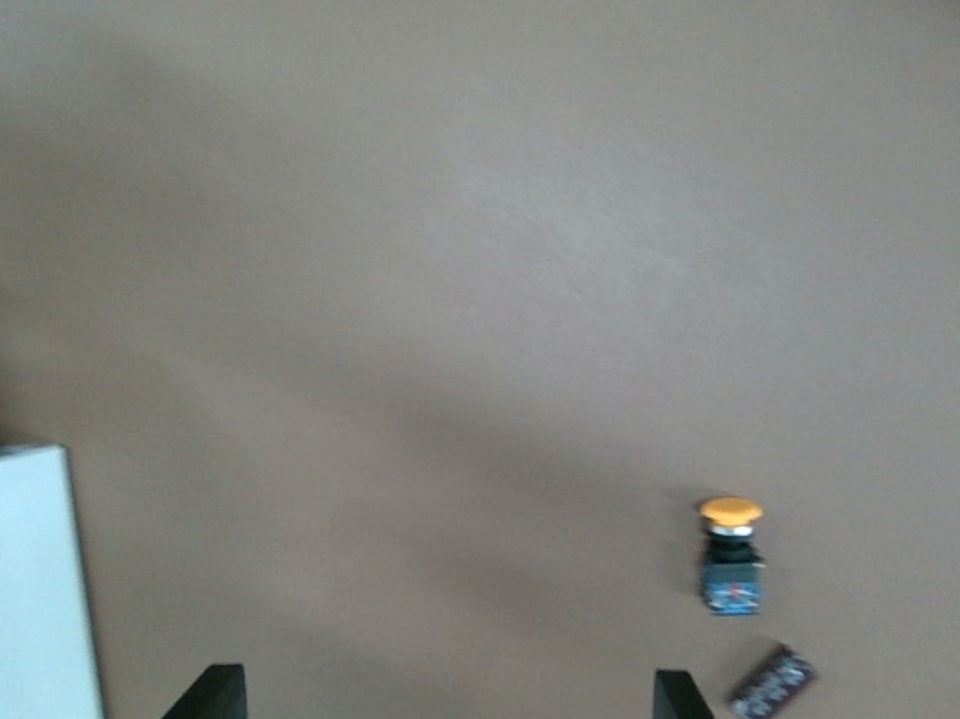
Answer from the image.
- If every pixel's y were replaced by height minus y, which side would the component land on, left or right?
= right
- To keep a napkin apart from the component, which side of the photo, left or right, should it be placed on?
= left
